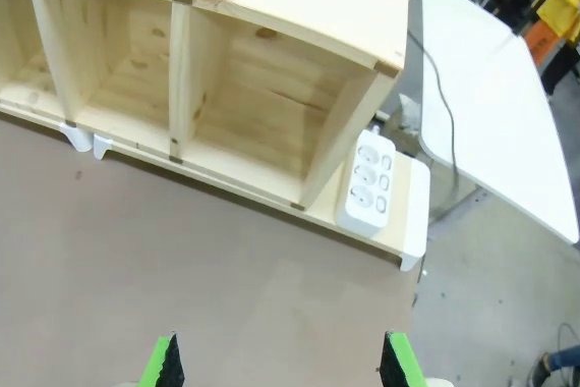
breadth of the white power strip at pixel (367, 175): 0.078 m
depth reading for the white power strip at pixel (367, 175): 0.546 m
